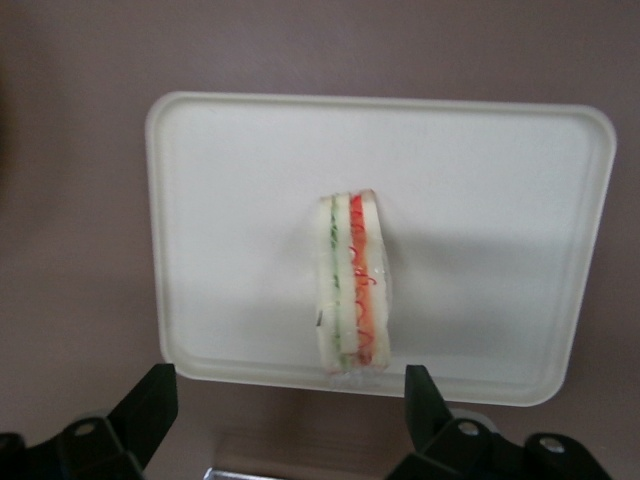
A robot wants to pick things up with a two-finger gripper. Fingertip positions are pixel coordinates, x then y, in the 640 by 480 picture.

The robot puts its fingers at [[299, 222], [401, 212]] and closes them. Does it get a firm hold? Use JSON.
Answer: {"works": false, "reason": "slips"}

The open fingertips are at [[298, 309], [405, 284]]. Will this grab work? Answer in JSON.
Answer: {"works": true}

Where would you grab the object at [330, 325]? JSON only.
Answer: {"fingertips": [[303, 285], [400, 276]]}

